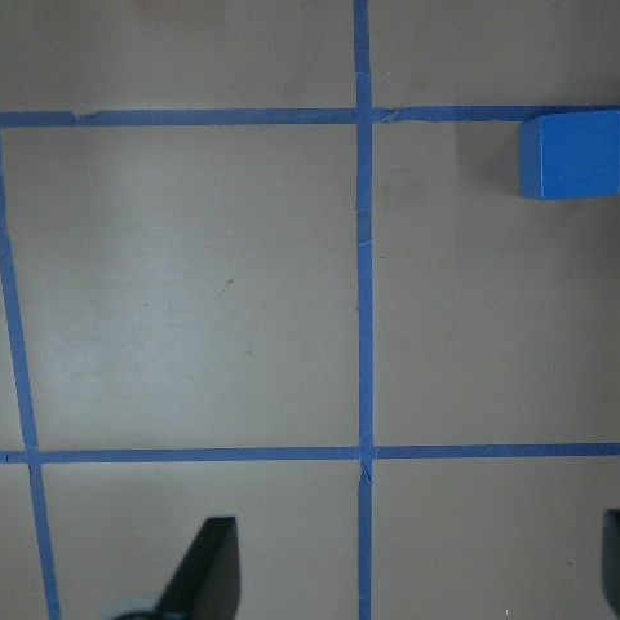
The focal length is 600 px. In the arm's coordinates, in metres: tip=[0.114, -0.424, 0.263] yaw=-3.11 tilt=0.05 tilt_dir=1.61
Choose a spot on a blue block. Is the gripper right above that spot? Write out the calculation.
Blue block: at (571, 153)
Where the gripper would land: (390, 336)
Gap right in the image ~ 0.107 m
Gap up in the image ~ 0.120 m
Image right, in the arm's axes = (cos(yaw), sin(yaw)) = (cos(-3.11), sin(-3.11)) = (-1.000, -0.032)
Image up, in the arm's axes = (-sin(yaw), cos(yaw)) = (0.032, -1.000)
Move = gap right * image right + gap up * image up = 0.107 * (-1.000, -0.032) + 0.120 * (0.032, -1.000) = (-0.103, -0.123) m
Goal = tip + move = (0.114, -0.424) + (-0.103, -0.123) = (0.011, -0.547) m
Length of the move = sqrt((-0.103)**2 + (-0.123)**2) = 0.160 m
Lined up (within 0.02 m)? 0.160 >= 0.02, so no
